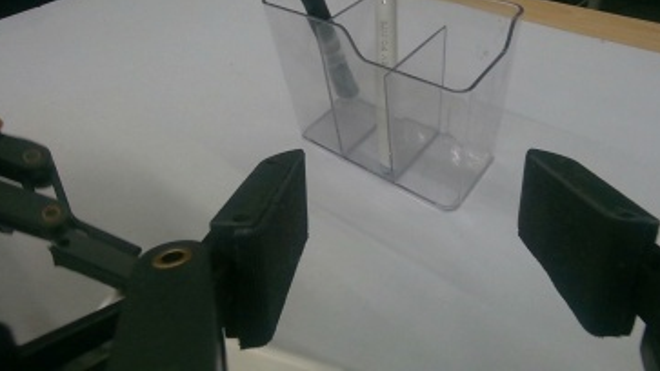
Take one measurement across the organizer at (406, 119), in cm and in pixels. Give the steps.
True span ≈ 13.2 cm
Edge pixels: (282, 64), (502, 111)
Span in the image = sqrt((502 - 282)^2 + (111 - 64)^2) = 225 px
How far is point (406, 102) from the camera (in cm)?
19.4
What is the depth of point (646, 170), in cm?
24.5
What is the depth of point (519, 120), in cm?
28.5
